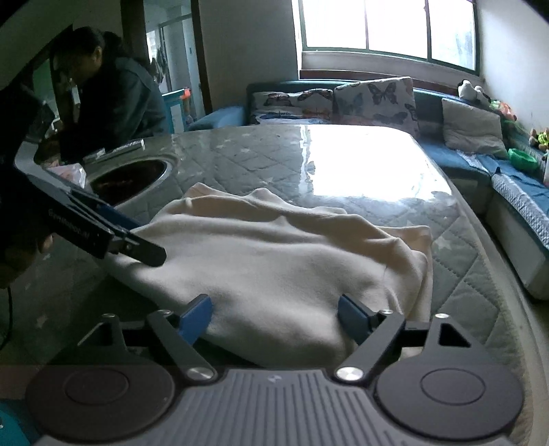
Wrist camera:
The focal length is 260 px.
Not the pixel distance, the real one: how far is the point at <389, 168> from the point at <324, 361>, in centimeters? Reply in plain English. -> ~34 centimetres
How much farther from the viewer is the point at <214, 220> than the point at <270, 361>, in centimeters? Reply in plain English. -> 10 centimetres more distance.
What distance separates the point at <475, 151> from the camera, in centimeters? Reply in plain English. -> The depth is 135 centimetres.
